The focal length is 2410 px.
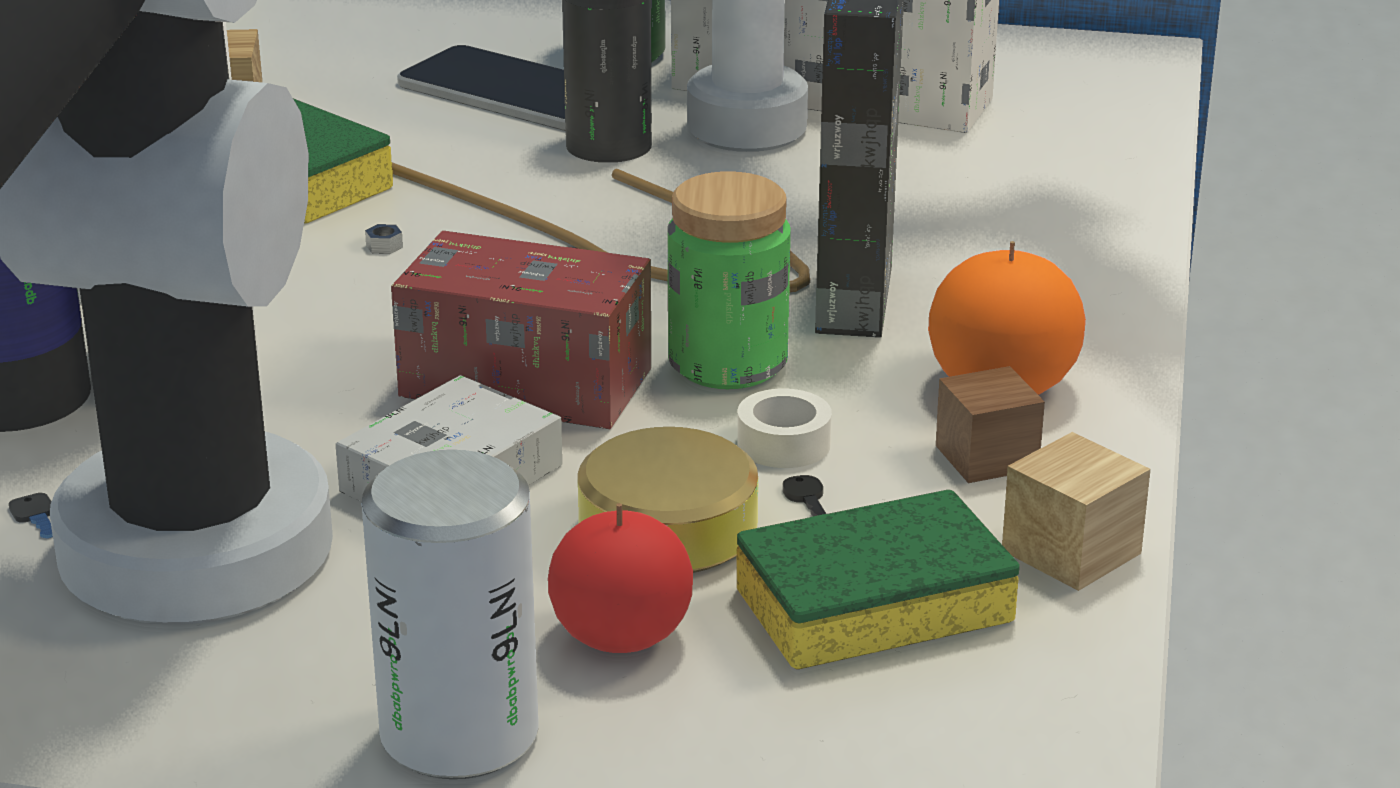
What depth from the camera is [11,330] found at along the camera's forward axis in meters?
1.204

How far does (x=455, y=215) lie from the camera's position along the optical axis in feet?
4.783

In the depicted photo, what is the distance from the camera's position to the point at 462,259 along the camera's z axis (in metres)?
1.255

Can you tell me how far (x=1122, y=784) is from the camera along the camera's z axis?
982mm

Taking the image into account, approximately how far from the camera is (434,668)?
3.125 ft

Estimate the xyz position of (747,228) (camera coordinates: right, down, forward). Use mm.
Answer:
(24, -84, 1222)

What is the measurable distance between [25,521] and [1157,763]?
0.543m

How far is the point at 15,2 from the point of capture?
886 mm

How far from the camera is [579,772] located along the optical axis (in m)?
0.988

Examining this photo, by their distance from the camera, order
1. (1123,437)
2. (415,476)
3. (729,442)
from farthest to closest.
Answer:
(1123,437)
(729,442)
(415,476)

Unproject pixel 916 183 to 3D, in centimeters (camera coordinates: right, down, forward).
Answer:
(13.5, -13.1, 150.0)

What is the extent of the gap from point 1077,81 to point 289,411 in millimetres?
656

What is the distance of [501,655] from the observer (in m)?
0.959

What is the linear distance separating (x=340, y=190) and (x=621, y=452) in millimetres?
391

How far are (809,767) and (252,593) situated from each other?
0.882 ft

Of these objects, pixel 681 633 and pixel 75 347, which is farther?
pixel 75 347

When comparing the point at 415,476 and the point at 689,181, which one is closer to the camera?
the point at 415,476
